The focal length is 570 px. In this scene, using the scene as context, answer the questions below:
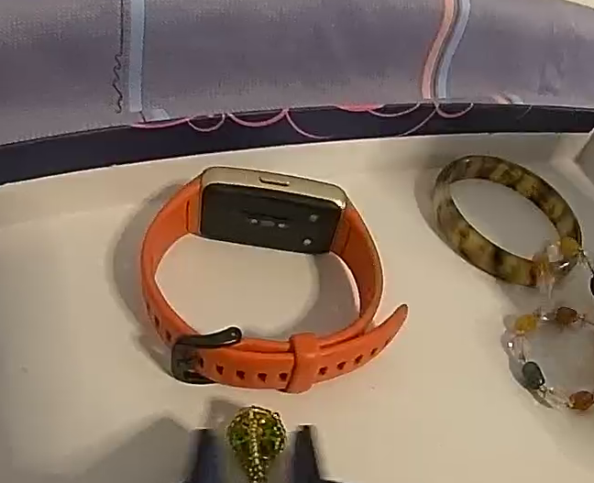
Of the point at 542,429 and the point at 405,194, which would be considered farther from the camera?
the point at 405,194

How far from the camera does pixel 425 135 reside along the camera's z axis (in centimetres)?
20.7

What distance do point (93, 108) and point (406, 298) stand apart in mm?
157

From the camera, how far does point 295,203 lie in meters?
0.160

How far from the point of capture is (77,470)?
0.115 metres

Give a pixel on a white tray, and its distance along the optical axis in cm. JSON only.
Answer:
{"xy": [27, 299], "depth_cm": 14.4}

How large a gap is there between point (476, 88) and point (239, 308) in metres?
0.236

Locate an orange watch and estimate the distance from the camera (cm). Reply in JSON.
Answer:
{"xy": [266, 299], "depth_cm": 15.9}

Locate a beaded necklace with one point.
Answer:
(581, 354)

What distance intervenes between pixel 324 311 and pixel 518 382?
63 mm

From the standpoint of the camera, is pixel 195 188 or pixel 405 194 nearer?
pixel 195 188

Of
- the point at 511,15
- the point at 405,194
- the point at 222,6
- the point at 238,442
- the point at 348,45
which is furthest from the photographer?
the point at 511,15

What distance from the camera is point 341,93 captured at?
0.282 metres

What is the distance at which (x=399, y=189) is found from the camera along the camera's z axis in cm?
20.4

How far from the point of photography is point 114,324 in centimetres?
14.4

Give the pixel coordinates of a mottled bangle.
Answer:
(507, 212)

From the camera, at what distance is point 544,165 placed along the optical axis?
0.240 m

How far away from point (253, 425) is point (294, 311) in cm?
4.1

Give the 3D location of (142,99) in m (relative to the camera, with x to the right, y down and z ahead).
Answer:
(-0.068, -0.065, 0.242)

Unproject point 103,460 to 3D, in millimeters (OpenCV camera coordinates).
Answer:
(-45, 50, 118)

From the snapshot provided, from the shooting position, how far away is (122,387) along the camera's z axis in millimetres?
132
